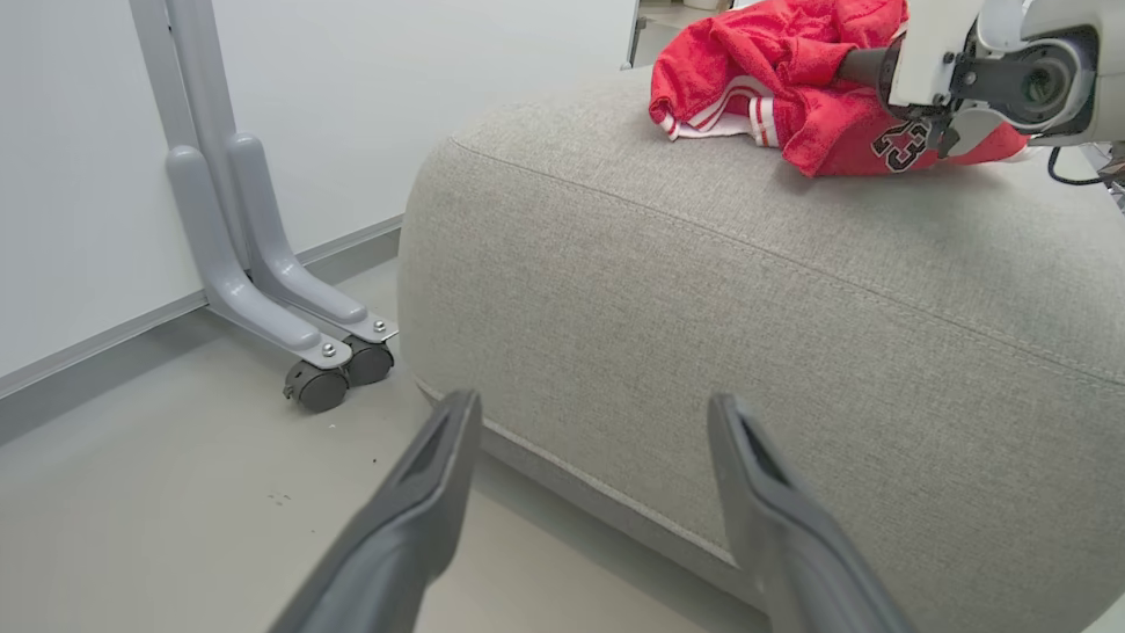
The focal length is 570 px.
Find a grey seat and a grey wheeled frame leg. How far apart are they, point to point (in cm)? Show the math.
Grey seat: at (929, 312), depth ≈ 30.1 cm
Grey wheeled frame leg: at (239, 303), depth ≈ 62.4 cm
Offset in the image plane ≈ 56.7 cm
Depth offset = 62.4 - 30.1 = 32.3 cm
Distance = √(offset in the image plane² + depth offset²) = √(56.7² + 32.3²) = 65.3 cm
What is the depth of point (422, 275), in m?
0.44
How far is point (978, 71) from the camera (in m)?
0.28
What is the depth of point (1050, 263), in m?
0.32
